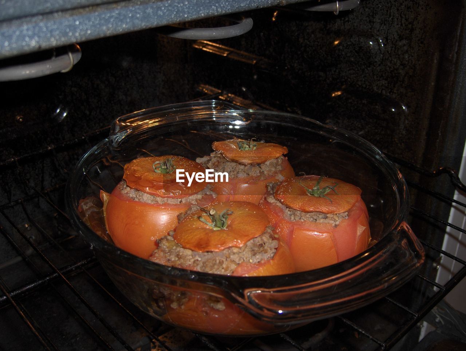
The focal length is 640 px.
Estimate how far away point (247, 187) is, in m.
0.511
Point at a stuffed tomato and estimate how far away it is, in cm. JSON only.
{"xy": [220, 254], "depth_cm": 42.0}
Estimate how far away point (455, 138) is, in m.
0.538
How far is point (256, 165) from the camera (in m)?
0.519
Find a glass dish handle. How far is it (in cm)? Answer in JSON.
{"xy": [343, 283], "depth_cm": 38.5}
